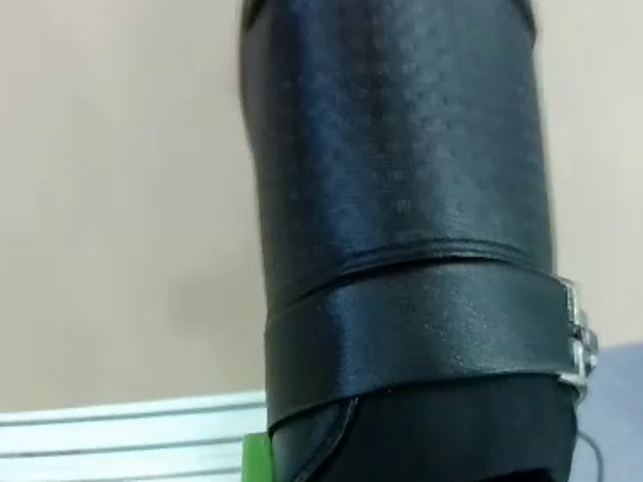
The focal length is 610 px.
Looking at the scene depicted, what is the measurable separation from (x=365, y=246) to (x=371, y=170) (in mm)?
14

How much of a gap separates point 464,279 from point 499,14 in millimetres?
65

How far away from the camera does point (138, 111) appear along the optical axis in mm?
294

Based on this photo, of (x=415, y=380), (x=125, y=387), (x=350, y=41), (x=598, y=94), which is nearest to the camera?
(x=415, y=380)

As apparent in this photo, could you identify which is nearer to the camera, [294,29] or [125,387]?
[294,29]

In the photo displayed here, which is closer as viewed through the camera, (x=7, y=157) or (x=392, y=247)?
(x=392, y=247)

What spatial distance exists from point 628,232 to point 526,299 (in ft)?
1.04

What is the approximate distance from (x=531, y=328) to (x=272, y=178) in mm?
58

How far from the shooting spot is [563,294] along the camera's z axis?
0.366 ft

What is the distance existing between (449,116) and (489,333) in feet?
0.14

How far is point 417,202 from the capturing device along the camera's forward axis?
10.8 centimetres

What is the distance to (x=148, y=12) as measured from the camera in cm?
28.6

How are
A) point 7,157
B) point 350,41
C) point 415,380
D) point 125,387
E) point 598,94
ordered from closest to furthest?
point 415,380 → point 350,41 → point 7,157 → point 125,387 → point 598,94

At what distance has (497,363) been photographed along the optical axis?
98mm

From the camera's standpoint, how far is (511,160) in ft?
0.39

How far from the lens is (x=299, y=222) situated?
0.12 meters

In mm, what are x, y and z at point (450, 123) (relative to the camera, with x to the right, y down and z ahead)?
(25, -23, 113)

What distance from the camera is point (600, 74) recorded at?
34.6 centimetres

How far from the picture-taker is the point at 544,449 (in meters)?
0.10

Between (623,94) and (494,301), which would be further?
(623,94)

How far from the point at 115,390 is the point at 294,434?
24.4 centimetres

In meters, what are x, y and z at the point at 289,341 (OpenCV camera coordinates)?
(-0.006, 0.019, 0.111)

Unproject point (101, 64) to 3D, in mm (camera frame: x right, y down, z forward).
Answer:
(-109, -91, 285)
